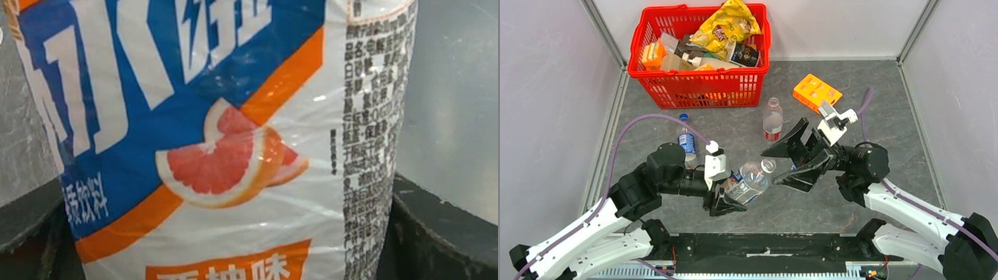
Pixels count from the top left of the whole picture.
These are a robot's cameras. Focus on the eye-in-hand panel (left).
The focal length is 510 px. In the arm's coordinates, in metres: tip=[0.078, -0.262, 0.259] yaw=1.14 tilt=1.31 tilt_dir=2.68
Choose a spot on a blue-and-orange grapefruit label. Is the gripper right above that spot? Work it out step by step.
Blue-and-orange grapefruit label: at (218, 94)
Spot straight below the gripper: (232, 150)
Error right in the image ≈ -0.010 m
Error up in the image ≈ -0.020 m, ignoring height (the point only appears above the landing spot because of the viewpoint)
Image right, in the arm's axes = (cos(yaw), sin(yaw)) = (cos(1.14), sin(1.14)) = (0.418, 0.909)
Image up, in the arm's axes = (-sin(yaw), cos(yaw)) = (-0.909, 0.418)
Move = error right · image right + error up · image up = -0.010 · (0.418, 0.909) + (-0.020) · (-0.909, 0.418) = (0.014, -0.017) m
Target = tip + move = (0.078, -0.262) + (0.014, -0.017) = (0.092, -0.279) m
Length of the move = √(0.014² + (-0.017)²) = 0.022 m
Lined up (within 0.02 m)? 0.022 ≥ 0.02, so no
